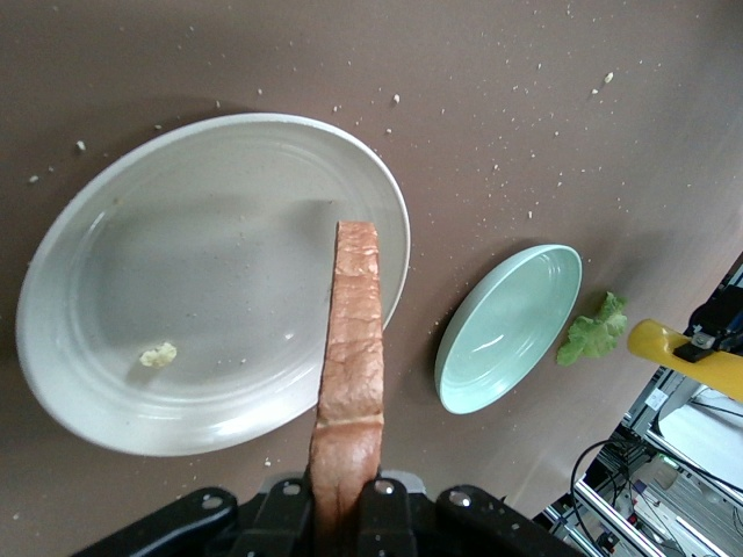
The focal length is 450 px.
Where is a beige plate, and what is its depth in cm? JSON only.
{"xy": [93, 254], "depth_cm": 18.4}
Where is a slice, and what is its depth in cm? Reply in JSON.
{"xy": [351, 373], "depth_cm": 13.3}
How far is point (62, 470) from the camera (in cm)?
24.4
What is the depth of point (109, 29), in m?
0.16
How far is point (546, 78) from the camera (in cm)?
31.9
